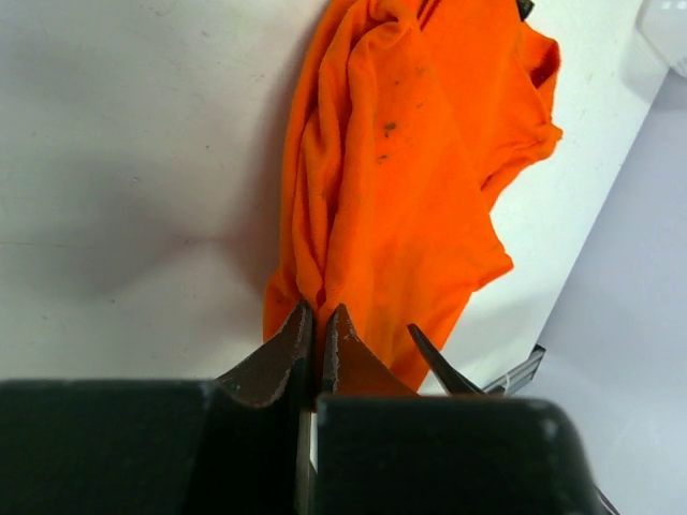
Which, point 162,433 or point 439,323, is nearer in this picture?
point 162,433

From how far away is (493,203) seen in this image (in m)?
0.323

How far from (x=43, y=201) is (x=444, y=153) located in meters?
0.188

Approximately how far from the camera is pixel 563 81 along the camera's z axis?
1.169 ft

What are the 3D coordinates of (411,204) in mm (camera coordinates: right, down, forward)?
(39, -31, 234)

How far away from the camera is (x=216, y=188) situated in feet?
0.561

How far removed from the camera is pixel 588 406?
75.7 centimetres

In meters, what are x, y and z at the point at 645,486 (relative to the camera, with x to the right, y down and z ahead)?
(0.515, 0.384, 0.705)

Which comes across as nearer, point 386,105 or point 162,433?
point 162,433

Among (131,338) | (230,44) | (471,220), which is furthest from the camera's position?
(471,220)

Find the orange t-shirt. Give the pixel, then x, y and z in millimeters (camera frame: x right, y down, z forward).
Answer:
[419, 161], at (40, -51, 218)

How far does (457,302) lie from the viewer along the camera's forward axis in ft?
1.018

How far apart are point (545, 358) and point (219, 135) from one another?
0.814 meters

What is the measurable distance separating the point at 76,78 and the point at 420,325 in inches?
9.50

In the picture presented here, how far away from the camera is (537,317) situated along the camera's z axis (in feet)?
2.152

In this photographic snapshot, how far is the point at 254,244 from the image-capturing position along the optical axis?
0.650ft

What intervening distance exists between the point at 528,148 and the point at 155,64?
0.262m

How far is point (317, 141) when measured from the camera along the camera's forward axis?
0.552 feet
